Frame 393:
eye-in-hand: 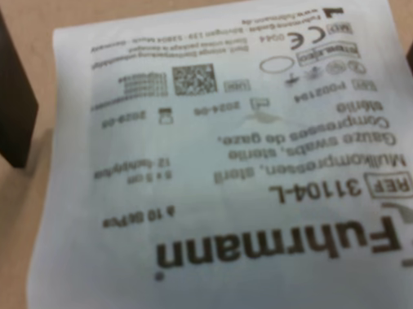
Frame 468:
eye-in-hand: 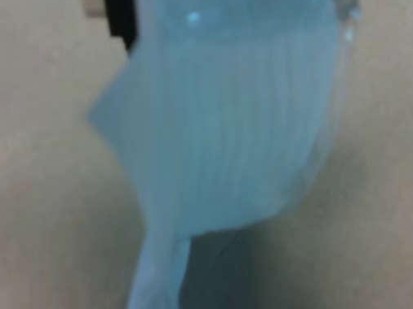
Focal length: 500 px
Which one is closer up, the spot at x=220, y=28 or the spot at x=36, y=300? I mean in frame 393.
spot at x=36, y=300
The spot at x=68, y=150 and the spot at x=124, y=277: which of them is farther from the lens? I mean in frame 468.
spot at x=68, y=150
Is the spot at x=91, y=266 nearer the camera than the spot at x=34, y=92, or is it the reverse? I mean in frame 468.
spot at x=91, y=266
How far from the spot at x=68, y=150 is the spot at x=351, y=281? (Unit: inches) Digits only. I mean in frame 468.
3.1
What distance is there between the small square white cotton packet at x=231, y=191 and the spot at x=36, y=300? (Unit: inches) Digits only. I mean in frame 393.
1.3
